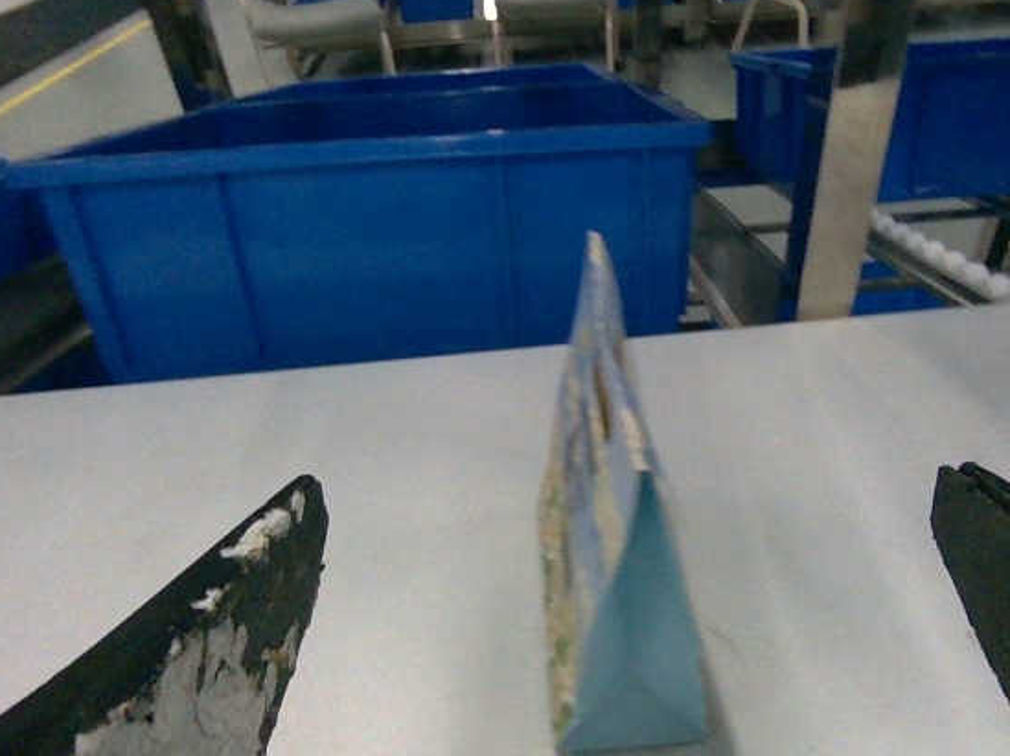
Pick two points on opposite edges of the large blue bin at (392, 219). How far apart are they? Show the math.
True size: about 44.1 cm
Opposite edges: (63, 251), (691, 190)
Size in the image = sqrt((691 - 63)^2 + (251 - 190)^2) = 631 px
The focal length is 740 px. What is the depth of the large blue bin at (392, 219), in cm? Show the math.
Distance from the camera = focal length * true size / size in the image = 740 * 44.1 / 631 = 51.7 cm
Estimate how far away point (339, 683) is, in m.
0.303
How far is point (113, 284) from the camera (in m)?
0.523
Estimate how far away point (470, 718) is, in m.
0.288
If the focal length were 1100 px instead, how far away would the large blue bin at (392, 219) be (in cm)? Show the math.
Distance from the camera = focal length * true size / size in the image = 1100 * 44.1 / 631 = 76.9 cm
